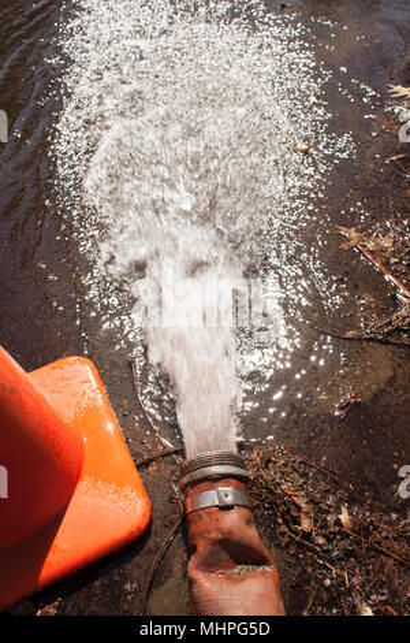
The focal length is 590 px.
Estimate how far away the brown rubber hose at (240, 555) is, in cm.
86.5
